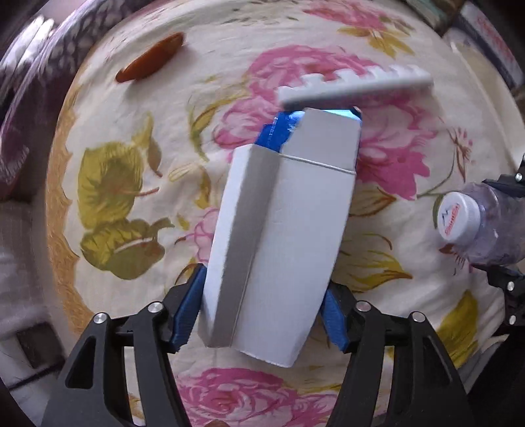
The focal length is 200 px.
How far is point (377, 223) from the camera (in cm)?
11.2
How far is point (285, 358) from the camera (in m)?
0.085
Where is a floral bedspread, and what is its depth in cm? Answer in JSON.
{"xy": [112, 130], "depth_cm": 14.7}
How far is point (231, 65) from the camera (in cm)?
13.1
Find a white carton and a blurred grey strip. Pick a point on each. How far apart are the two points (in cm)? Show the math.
White carton: pixel (283, 236), depth ≈ 8.7 cm
Blurred grey strip: pixel (354, 86), depth ≈ 8.8 cm
Difference across the image ≈ 9.4 cm
Depth difference = 8.8 − 8.7 = 0.1 cm
Distance = √(difference across the image² + depth difference²) = √(9.4² + 0.1²) = 9.4 cm
